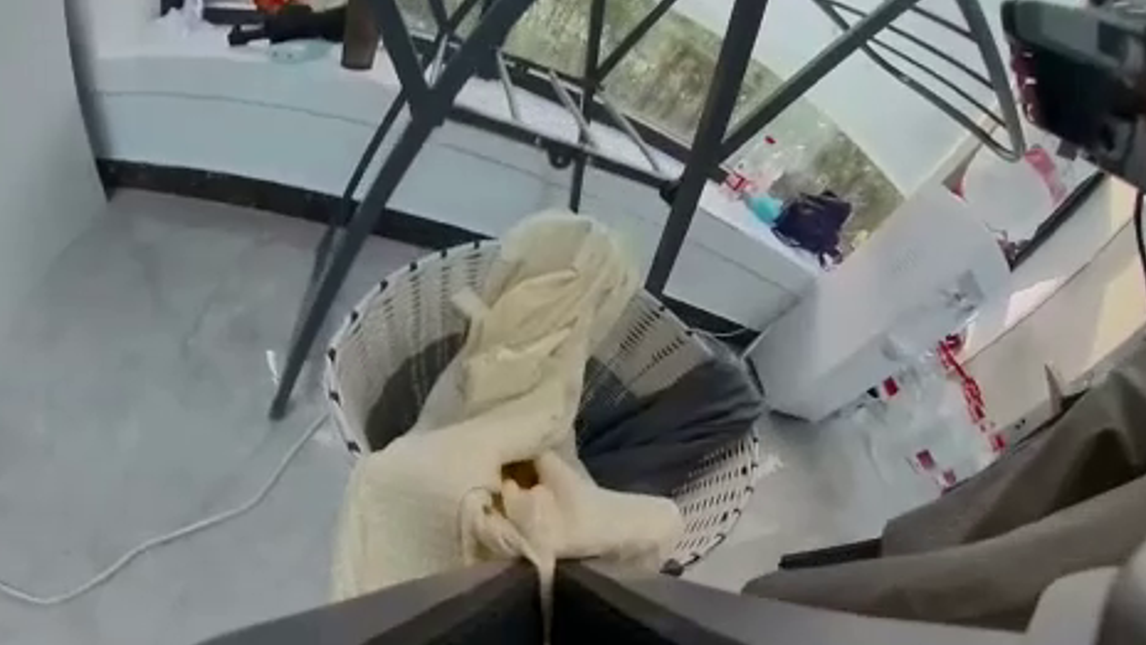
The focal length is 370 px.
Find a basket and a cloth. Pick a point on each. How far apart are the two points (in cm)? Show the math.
Basket: pixel (396, 342), depth ≈ 37.9 cm
Cloth: pixel (648, 443), depth ≈ 45.6 cm
Gap across the image ≈ 31.1 cm
Depth gap = 45.6 - 37.9 = 7.7 cm
Total distance = √(gap across the image² + depth gap²) = √(31.1² + 7.7²) = 32.0 cm
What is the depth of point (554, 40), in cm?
80.5
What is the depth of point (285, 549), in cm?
45.1
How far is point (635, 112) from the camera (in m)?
0.964
